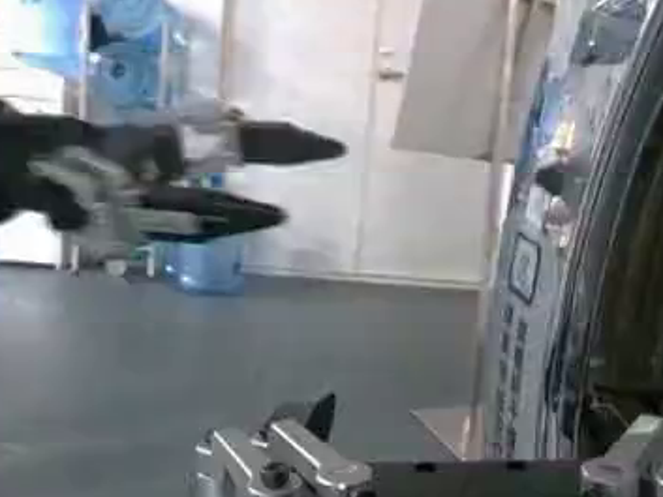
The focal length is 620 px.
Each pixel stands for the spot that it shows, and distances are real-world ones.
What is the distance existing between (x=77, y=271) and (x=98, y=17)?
114.8 centimetres

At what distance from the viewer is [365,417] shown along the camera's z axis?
4.893ft

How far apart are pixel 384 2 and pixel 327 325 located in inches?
69.26

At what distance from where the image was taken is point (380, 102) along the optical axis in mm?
3223

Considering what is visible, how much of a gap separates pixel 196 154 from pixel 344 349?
1737 mm

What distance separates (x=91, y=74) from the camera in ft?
9.83

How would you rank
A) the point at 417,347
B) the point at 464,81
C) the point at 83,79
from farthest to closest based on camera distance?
the point at 83,79 → the point at 417,347 → the point at 464,81

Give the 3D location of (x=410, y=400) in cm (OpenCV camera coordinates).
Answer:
(20.9, 39.6, 160.6)

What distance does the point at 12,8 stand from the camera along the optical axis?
9.908ft

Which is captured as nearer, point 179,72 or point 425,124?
point 425,124

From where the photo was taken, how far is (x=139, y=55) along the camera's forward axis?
3.08 m

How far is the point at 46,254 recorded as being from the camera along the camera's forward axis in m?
3.10

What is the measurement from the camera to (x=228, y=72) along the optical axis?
3292mm

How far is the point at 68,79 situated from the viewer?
3.03 meters

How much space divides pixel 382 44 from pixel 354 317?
1498mm

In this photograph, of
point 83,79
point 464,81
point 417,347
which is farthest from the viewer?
point 83,79

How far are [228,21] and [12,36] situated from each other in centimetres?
94.9

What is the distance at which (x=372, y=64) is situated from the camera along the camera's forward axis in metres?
3.21

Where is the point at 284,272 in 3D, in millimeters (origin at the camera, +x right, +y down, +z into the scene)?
(-230, 129, 3334)

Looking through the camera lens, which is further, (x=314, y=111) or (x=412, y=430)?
(x=314, y=111)

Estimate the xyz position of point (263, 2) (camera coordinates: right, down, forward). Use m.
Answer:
(-0.326, -1.240, 3.250)

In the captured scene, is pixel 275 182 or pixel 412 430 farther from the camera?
pixel 275 182

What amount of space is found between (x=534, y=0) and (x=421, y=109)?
35.2 centimetres
